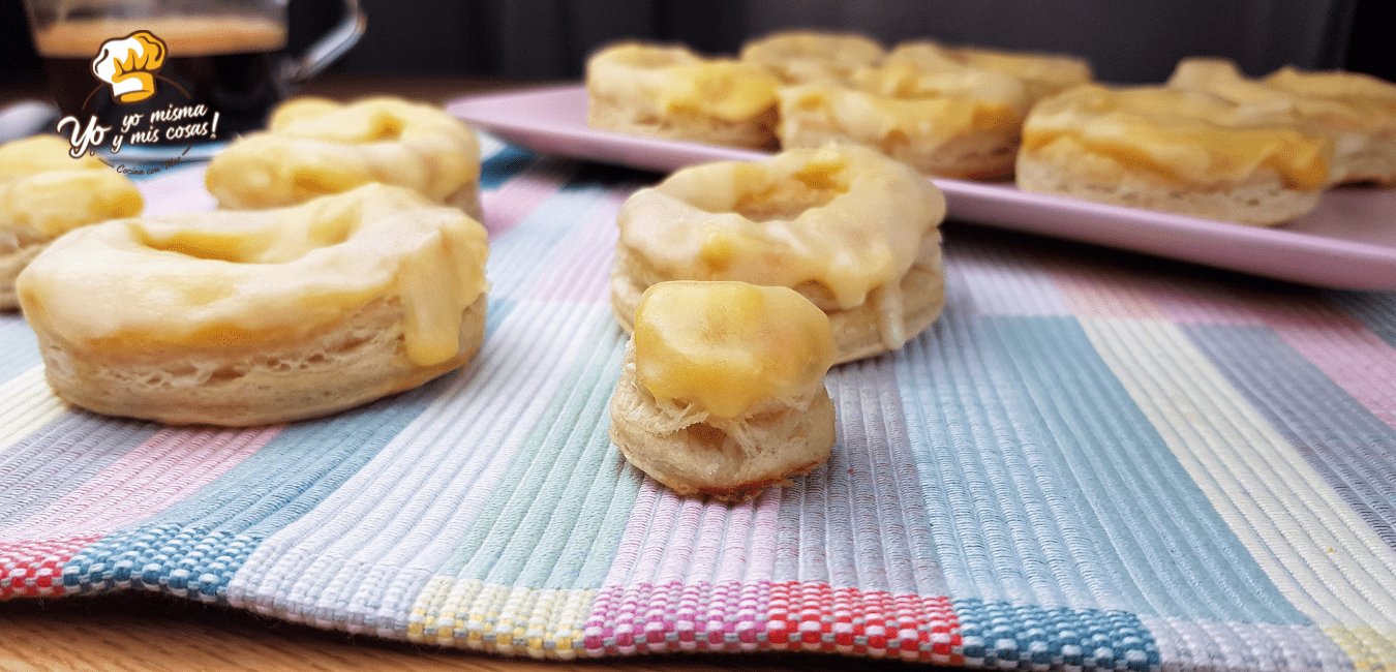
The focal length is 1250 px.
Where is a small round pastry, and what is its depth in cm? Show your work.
Position in the image: (260, 306)
Opposite edges: (34, 327), (486, 285)
Apparent size = √((486 - 34)² + (327 - 285)²) = 454 px
Actual size ≈ 7.8 cm
Depth = focal length × actual size / apparent size = 1250 × 7.8 / 454 = 21.5 cm
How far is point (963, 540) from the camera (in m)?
0.184
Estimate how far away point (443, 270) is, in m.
0.227
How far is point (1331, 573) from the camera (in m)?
0.178
